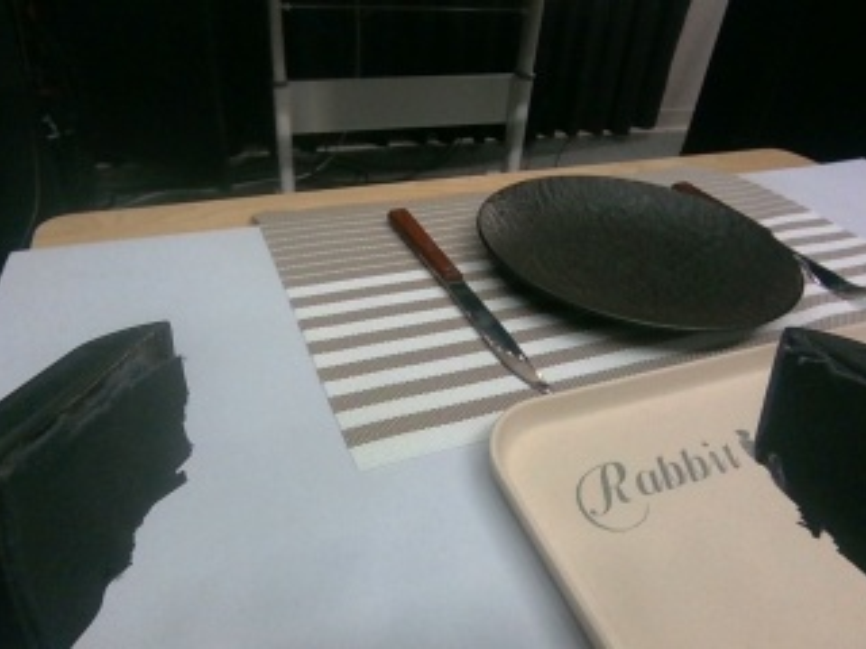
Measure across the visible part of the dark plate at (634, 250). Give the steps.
True size: about 20.2 cm
Edge pixels: (481, 213), (799, 293)
Apparent size = sqrt((799 - 481)^2 + (293 - 213)^2) = 328 px
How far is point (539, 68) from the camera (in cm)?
230.3
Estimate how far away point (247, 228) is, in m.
0.425
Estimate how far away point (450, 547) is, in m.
0.224
